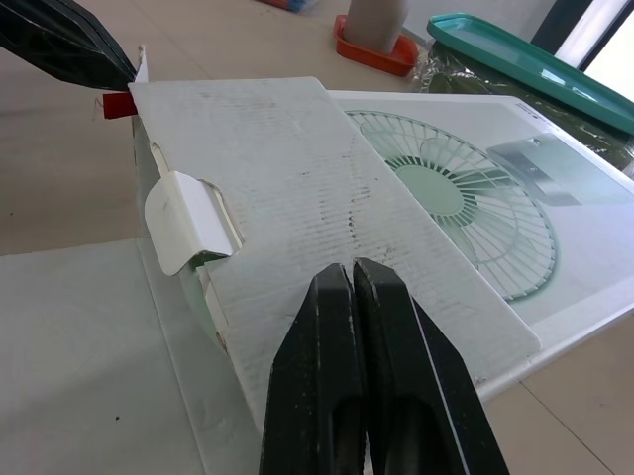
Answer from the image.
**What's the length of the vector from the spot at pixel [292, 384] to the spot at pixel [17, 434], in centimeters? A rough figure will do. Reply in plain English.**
The distance from the spot at pixel [292, 384] to the spot at pixel [17, 434] is 13 cm.

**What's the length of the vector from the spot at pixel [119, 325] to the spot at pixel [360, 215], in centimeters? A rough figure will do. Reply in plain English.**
The distance from the spot at pixel [119, 325] to the spot at pixel [360, 215] is 11 cm.

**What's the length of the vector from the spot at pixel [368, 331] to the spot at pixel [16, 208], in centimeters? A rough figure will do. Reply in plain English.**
The distance from the spot at pixel [368, 331] to the spot at pixel [16, 208] is 20 cm.

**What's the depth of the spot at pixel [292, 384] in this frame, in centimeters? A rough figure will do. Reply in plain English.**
Along the camera's viewing axis, the spot at pixel [292, 384] is 6 cm out.

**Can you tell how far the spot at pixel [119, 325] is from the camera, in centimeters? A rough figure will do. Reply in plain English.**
Relative to the camera, the spot at pixel [119, 325] sits at a depth of 17 cm.

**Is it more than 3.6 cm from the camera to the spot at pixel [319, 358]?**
yes

